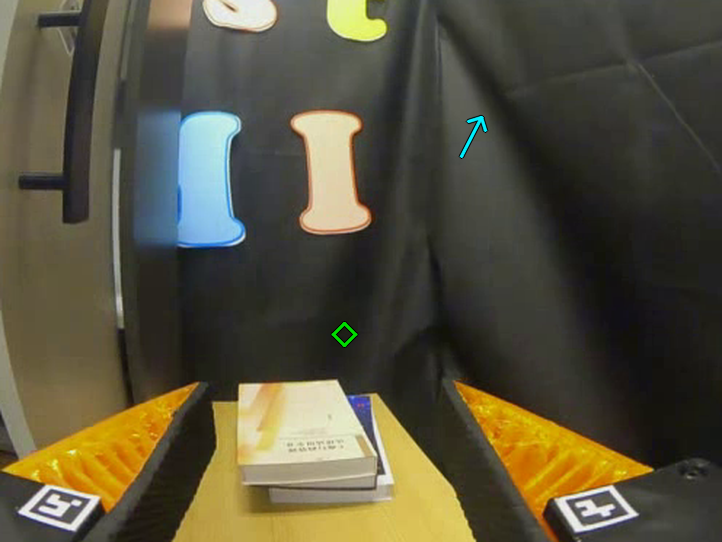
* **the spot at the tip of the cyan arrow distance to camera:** 98.1 cm.
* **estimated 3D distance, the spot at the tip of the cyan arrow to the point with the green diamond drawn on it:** 66.1 cm.
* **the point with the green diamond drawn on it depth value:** 110.7 cm.
